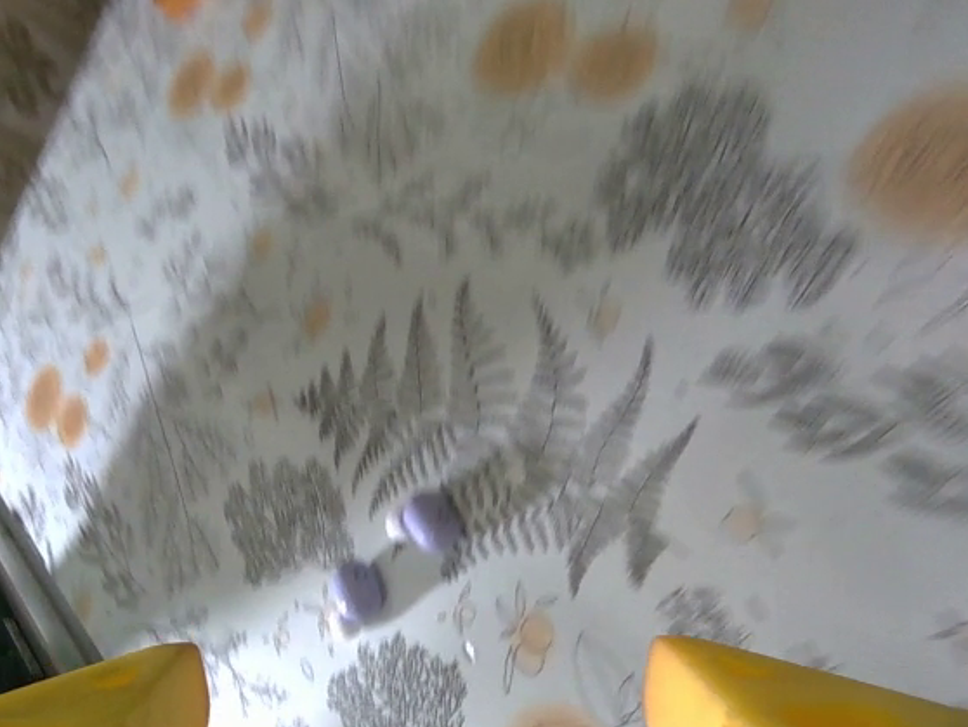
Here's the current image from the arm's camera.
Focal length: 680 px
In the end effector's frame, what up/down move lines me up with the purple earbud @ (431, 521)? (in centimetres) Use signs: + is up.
-5.4
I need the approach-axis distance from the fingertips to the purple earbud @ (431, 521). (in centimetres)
11.7
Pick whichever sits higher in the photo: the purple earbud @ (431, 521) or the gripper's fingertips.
the purple earbud @ (431, 521)
